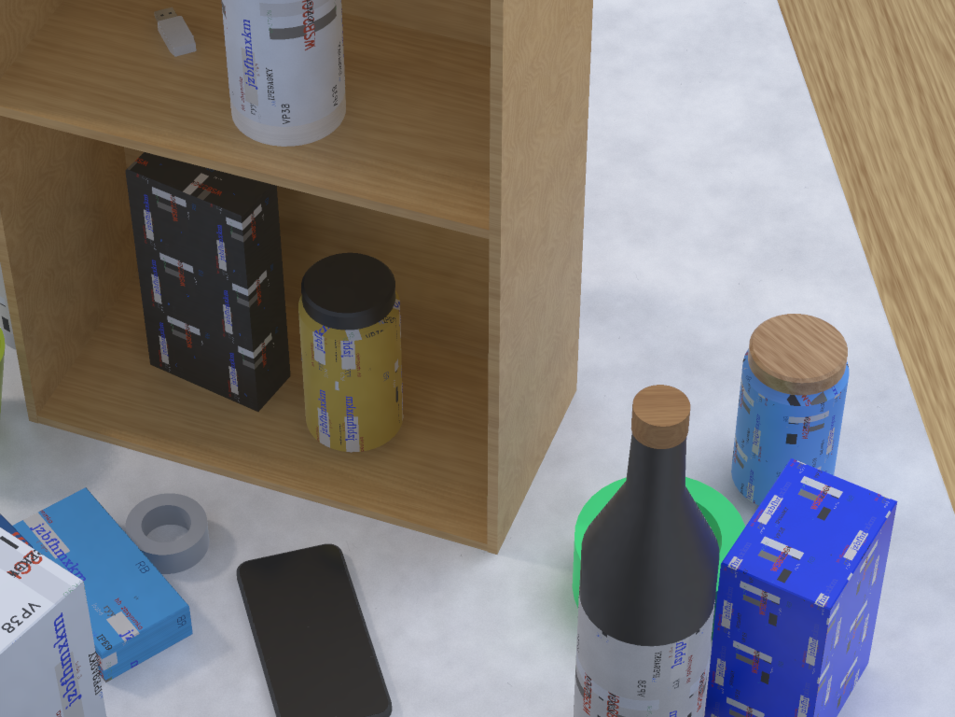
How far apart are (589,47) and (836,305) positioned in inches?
14.30

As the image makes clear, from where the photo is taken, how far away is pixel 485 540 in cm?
162.0

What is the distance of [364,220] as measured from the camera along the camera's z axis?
66.39 inches

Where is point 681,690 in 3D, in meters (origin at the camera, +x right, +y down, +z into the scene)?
(0.115, 0.187, 1.414)

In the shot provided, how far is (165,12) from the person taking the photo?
1557mm

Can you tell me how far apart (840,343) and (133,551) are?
464 millimetres

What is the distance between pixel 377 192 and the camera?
4.747 ft

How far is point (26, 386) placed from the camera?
66.06 inches

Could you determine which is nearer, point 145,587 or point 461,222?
point 461,222

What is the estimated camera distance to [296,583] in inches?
62.70

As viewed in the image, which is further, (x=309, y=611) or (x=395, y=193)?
(x=309, y=611)

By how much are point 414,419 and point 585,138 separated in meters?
0.249

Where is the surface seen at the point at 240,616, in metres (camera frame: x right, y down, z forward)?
(-0.150, 0.163, 1.584)

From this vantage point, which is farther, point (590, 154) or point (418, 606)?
point (590, 154)

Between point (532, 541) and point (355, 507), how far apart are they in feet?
0.386

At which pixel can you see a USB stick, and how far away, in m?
(174, 32), 1.540 m

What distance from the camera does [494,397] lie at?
4.981 ft

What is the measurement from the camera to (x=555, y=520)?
64.61 inches
